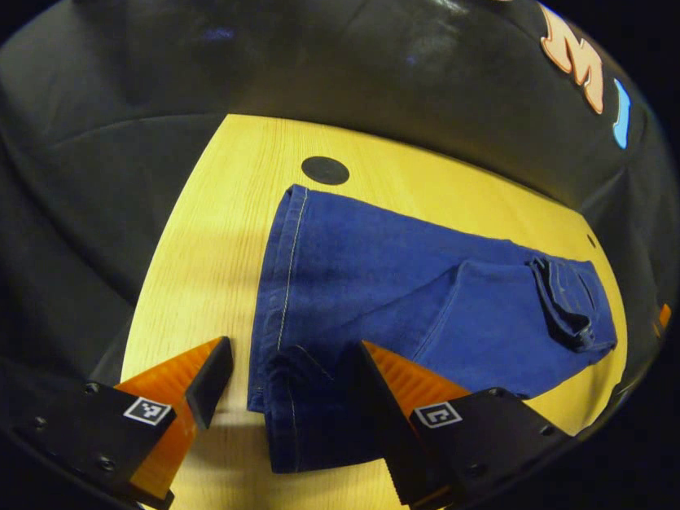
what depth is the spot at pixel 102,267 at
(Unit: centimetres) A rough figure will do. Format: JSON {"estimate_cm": 38}
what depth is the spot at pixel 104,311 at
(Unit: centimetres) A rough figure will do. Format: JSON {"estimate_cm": 39}
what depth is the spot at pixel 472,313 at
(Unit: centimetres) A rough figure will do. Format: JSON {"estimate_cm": 20}
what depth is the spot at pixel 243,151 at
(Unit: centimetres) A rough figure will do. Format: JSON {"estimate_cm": 26}
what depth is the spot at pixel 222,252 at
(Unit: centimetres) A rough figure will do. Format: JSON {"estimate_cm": 17}
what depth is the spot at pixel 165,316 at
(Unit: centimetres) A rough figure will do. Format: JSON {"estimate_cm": 13}
